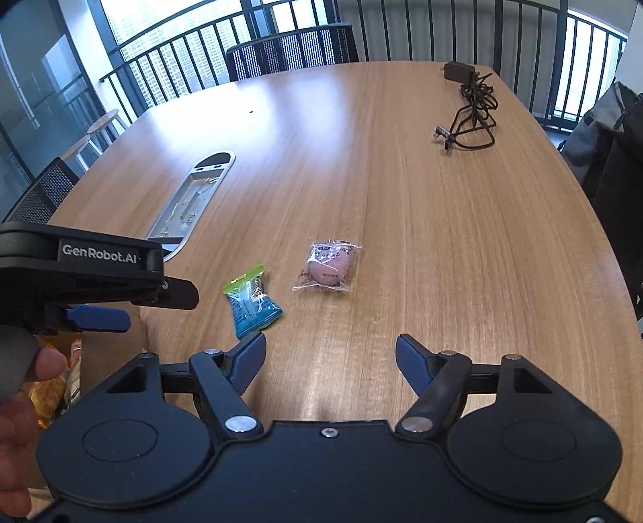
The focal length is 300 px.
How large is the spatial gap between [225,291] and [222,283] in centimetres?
2.4

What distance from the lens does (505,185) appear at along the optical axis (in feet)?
1.085

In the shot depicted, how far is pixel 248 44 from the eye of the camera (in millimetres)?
793

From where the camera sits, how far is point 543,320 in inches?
8.75

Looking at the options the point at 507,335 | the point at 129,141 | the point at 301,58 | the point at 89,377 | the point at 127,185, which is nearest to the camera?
the point at 89,377

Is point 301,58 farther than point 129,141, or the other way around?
point 301,58

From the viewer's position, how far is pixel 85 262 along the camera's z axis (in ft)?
0.276

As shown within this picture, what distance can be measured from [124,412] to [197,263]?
308mm

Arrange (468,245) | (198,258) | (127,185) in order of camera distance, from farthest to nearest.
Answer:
(127,185)
(198,258)
(468,245)

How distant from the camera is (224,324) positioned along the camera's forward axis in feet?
0.915

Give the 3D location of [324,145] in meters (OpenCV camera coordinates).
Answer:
(-0.008, -0.187, 0.440)

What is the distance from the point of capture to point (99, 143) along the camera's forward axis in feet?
4.812

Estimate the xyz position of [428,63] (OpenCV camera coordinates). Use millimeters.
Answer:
(268, -551, 648)

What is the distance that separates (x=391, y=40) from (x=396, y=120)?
1197 millimetres

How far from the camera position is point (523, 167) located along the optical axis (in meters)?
0.347

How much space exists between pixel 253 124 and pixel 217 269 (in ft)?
1.194

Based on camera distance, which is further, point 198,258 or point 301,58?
point 301,58

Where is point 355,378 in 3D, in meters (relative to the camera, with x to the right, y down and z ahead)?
(0.021, 0.089, 0.228)

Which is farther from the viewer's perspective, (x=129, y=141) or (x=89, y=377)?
(x=129, y=141)

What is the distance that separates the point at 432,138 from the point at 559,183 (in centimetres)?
20.6

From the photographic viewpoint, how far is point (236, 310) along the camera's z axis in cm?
26.7

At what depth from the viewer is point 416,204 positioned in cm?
33.2

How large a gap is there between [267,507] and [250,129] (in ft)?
1.964
